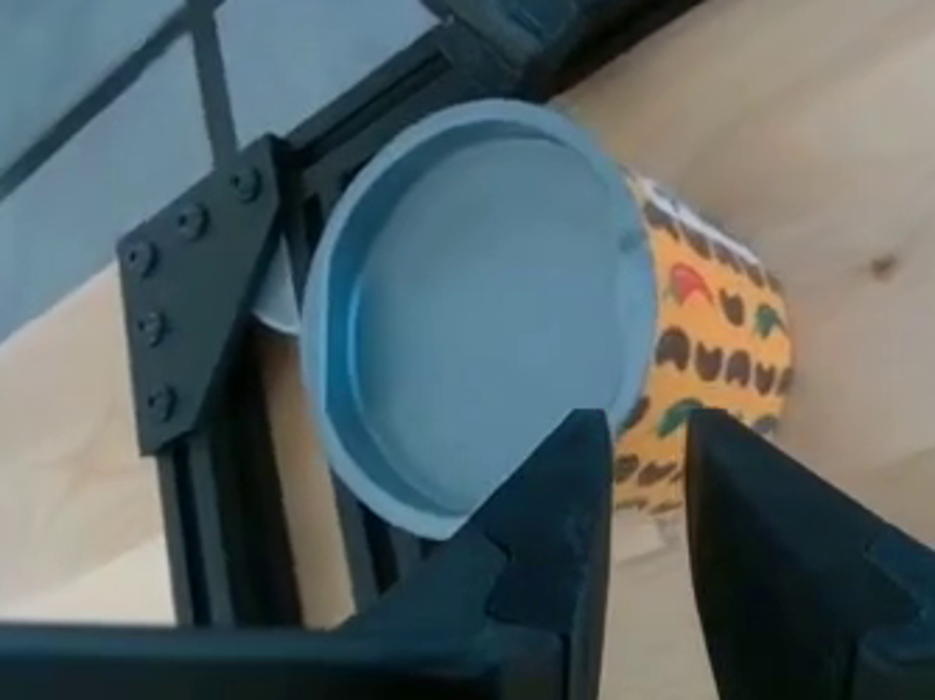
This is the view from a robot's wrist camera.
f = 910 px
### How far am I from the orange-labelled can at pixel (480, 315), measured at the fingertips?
Around 4.1cm.

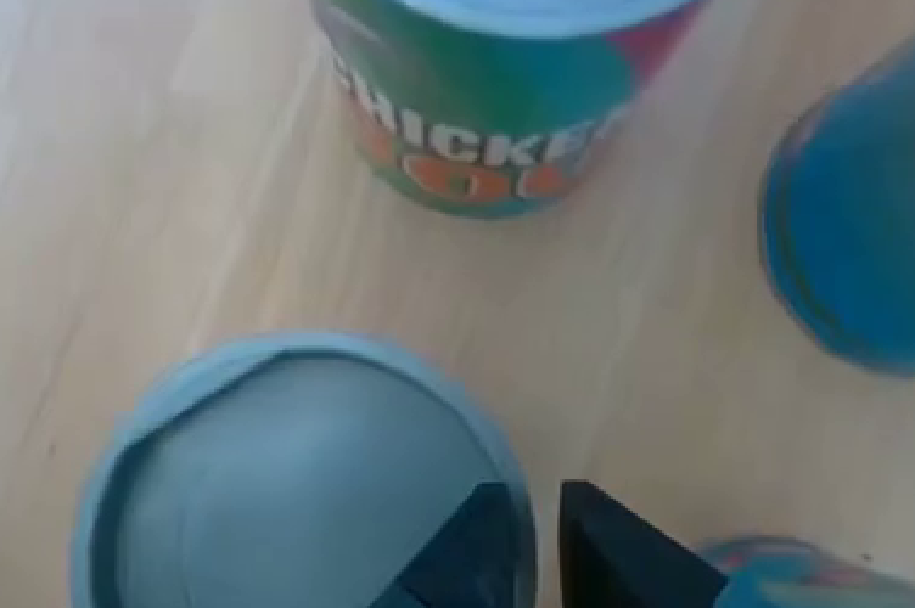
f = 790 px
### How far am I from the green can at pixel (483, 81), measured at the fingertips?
Around 5.8cm.

